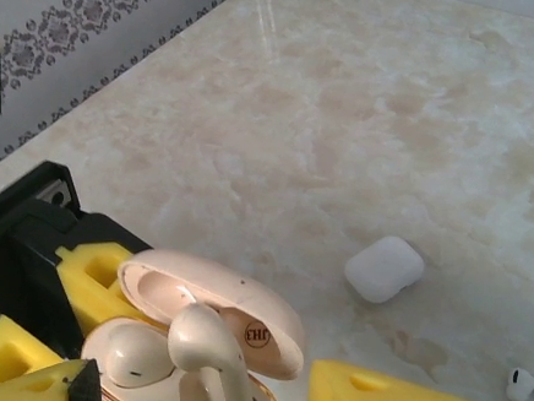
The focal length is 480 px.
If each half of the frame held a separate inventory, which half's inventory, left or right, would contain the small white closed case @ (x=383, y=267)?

right

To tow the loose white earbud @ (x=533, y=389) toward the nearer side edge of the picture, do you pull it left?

no

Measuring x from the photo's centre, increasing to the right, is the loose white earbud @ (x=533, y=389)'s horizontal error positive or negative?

positive

